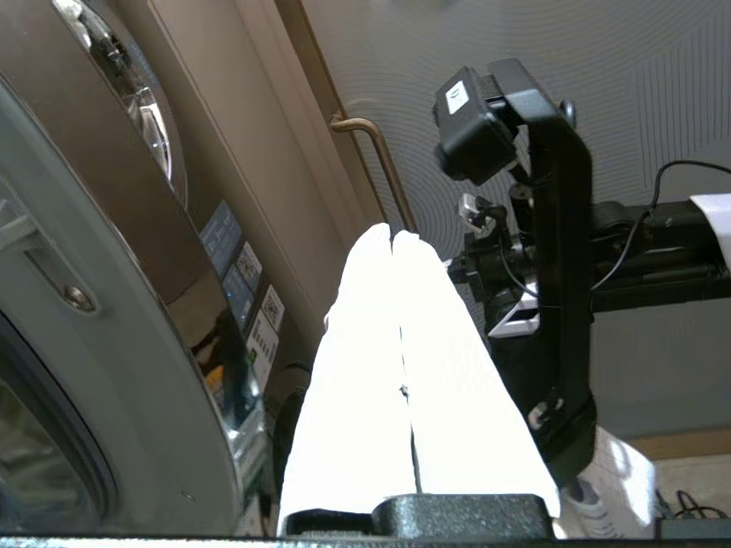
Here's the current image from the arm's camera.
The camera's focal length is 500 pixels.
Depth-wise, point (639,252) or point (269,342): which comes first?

Point (639,252).

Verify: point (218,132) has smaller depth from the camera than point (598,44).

No.

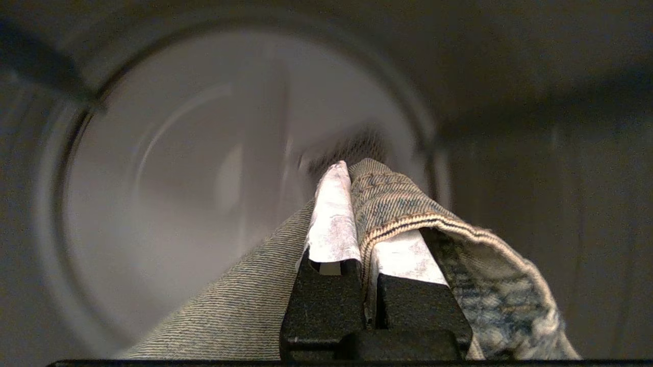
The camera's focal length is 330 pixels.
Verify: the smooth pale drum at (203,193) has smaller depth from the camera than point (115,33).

No.

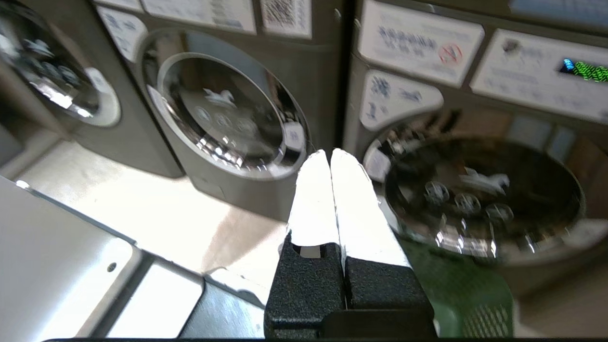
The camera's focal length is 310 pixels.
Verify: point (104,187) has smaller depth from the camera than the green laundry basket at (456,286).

No.

